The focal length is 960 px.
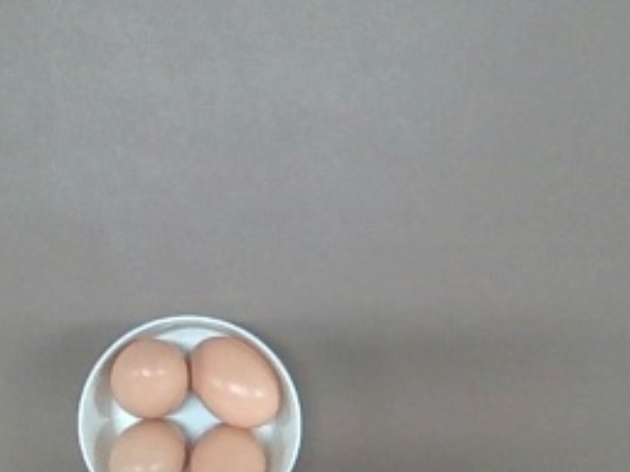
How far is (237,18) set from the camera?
0.536 meters

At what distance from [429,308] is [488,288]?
0.035m

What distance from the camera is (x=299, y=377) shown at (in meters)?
0.548

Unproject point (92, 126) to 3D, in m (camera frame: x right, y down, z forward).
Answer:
(-0.125, -0.060, 0.533)

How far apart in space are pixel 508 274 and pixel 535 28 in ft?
0.448

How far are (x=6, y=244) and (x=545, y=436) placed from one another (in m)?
0.331

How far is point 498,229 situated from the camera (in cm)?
55.2

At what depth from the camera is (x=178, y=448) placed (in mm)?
503

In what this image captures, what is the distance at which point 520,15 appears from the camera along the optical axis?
1.794 feet

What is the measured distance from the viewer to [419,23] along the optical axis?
54.3cm

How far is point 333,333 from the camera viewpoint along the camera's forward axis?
0.548m

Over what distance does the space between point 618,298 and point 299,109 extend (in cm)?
21.3

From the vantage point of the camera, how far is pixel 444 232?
21.65 inches

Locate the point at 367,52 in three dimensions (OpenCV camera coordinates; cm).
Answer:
(2.8, -10.0, 54.2)

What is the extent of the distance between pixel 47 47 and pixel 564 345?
1.108 feet

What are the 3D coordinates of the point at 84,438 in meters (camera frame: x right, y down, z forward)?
(-0.125, 0.110, 0.500)

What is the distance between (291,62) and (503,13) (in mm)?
119

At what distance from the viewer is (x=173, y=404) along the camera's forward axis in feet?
1.648
